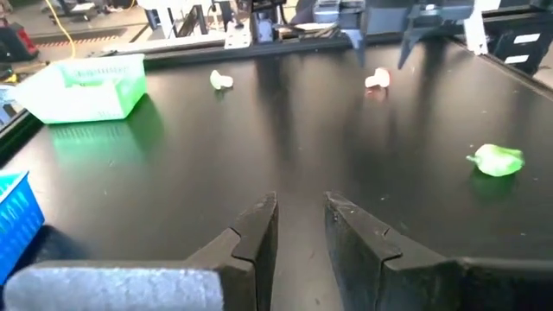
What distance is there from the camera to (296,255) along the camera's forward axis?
222mm

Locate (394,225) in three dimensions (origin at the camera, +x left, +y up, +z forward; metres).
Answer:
(-0.098, -0.057, 0.236)

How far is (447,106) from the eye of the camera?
367 millimetres

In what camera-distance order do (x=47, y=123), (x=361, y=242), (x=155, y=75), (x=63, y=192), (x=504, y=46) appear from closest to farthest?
(x=361, y=242), (x=63, y=192), (x=47, y=123), (x=155, y=75), (x=504, y=46)

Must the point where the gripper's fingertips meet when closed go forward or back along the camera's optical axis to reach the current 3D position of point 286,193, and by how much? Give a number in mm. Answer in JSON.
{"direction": "forward", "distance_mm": 163}

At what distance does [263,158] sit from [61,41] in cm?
470.9

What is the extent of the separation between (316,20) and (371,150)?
183 millimetres

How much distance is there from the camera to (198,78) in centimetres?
49.7

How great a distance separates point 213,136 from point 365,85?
0.243 metres

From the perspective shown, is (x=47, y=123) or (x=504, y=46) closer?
(x=47, y=123)

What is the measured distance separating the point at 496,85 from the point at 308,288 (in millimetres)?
407

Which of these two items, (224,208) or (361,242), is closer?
(361,242)

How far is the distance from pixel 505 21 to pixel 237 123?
584 mm

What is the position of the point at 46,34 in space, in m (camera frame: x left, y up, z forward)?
(3.352, 1.787, 4.000)

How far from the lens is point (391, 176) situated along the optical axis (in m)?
0.279

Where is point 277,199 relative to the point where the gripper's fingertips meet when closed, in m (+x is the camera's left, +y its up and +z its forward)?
(0.011, -0.020, 0.158)

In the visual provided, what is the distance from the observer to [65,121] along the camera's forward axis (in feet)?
1.335

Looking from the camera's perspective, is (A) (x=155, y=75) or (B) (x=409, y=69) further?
(A) (x=155, y=75)

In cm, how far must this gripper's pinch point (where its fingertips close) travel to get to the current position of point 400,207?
17.4

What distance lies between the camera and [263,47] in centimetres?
55.0

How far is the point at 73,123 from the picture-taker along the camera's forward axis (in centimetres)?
41.0

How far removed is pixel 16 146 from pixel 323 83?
444mm

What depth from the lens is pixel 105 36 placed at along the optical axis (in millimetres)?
3683

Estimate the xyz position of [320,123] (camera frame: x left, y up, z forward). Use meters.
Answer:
(-0.055, 0.043, 0.359)

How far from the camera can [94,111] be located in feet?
1.294

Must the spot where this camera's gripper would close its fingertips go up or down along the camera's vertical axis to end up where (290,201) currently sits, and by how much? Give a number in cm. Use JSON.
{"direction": "down", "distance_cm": 2.2}

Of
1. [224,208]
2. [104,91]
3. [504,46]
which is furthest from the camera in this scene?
[504,46]
